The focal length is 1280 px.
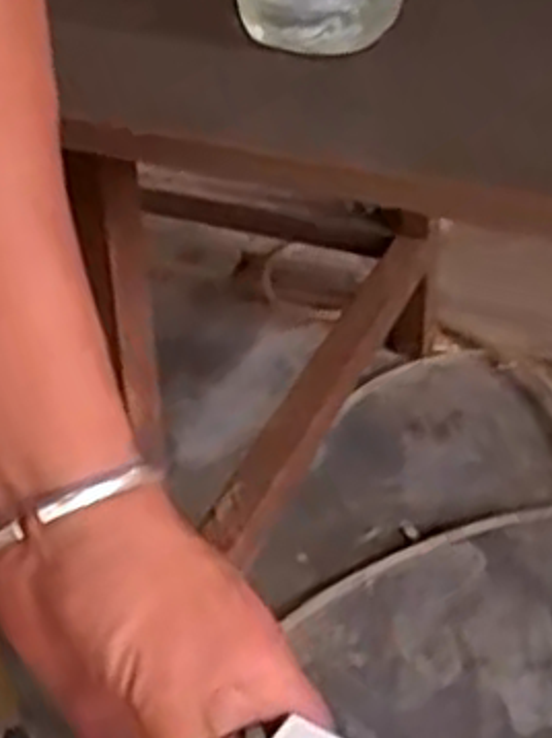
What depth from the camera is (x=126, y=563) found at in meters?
0.412

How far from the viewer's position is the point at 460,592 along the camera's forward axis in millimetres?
1214

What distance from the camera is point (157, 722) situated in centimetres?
40.6

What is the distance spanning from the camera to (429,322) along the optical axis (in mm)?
1500

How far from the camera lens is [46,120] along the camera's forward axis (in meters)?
0.443

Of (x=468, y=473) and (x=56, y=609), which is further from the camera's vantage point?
(x=468, y=473)

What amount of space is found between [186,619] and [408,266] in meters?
0.991

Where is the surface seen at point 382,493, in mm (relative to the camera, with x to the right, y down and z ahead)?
(108, 125, 1324)

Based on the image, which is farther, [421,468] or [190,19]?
[190,19]

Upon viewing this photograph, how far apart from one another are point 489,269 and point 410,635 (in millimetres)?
560

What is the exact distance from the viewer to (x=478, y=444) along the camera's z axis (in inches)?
53.72

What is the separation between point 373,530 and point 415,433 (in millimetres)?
154

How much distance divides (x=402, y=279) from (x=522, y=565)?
0.321 meters

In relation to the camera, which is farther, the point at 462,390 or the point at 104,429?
the point at 462,390

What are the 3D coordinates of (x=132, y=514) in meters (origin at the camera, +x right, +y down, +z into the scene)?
(-0.046, 0.046, 0.419)

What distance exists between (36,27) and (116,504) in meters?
0.168

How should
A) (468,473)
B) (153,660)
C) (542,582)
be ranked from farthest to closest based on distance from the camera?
(468,473), (542,582), (153,660)

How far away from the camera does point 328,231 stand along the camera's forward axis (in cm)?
143.4

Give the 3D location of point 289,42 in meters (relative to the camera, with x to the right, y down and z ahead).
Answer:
(0.007, -0.166, 0.635)

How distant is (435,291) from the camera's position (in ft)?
4.925

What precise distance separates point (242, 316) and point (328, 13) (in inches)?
35.95

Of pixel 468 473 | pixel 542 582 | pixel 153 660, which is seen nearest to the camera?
pixel 153 660

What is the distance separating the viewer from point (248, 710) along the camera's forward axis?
0.443m
